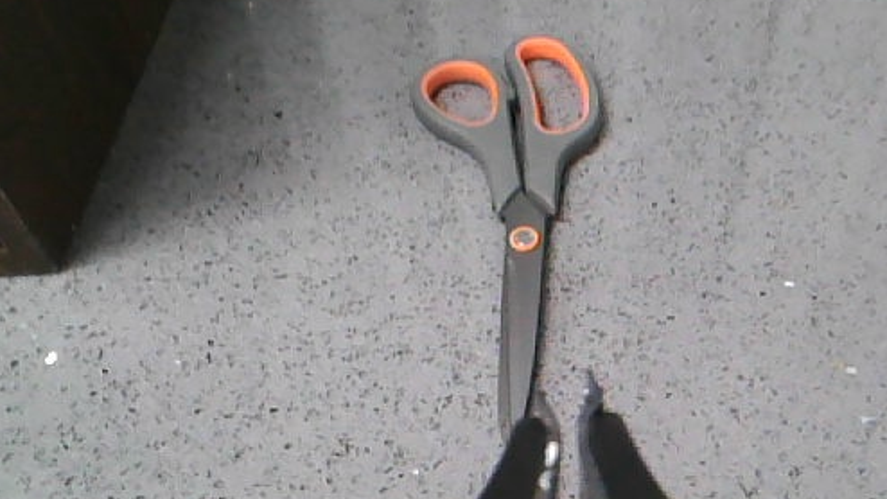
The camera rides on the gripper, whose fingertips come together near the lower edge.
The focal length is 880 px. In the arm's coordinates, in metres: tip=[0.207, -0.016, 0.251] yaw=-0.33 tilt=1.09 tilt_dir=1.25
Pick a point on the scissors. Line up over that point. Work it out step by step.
Scissors: at (516, 171)
Going straight down, the gripper lands: below the image
Gap right in the image ≈ -0.020 m
Gap up in the image ≈ 0.192 m
Image right, in the arm's axes = (cos(yaw), sin(yaw)) = (cos(-0.33), sin(-0.33)) = (0.946, -0.324)
Image up, in the arm's axes = (-sin(yaw), cos(yaw)) = (0.324, 0.946)
Move = gap right × image right + gap up × image up = -0.020 × (0.946, -0.324) + 0.192 × (0.324, 0.946) = (0.043, 0.188) m
Goal = tip + move = (0.207, -0.016) + (0.043, 0.188) = (0.250, 0.172) m
Distance to move = √(0.043² + 0.188²) = 0.193 m
Lined up to begin with (within 0.02 m)? 0.193 ≥ 0.02, so no
